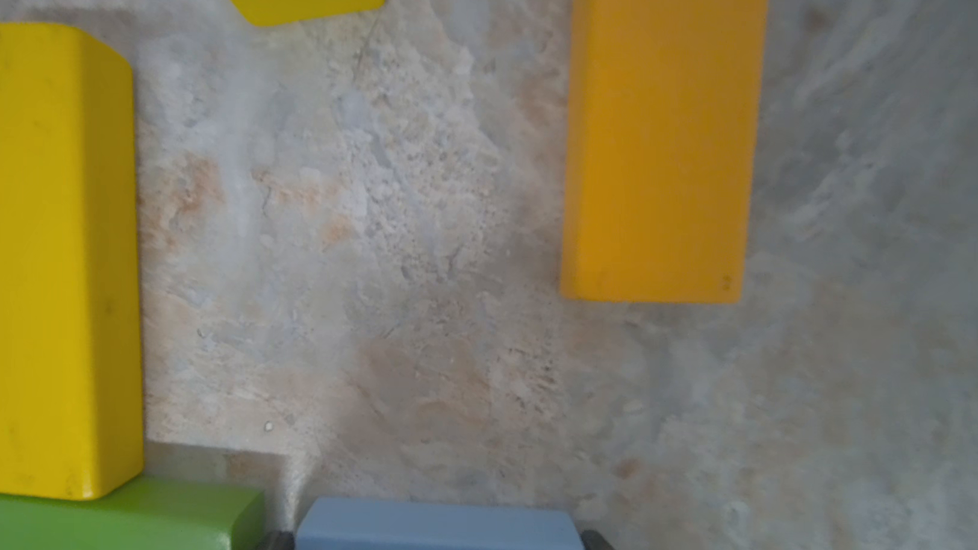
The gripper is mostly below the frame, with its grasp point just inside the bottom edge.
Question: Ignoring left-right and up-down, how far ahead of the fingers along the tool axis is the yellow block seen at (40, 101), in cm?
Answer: Close to 2.7 centimetres.

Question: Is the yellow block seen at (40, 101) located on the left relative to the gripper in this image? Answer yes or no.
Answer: yes

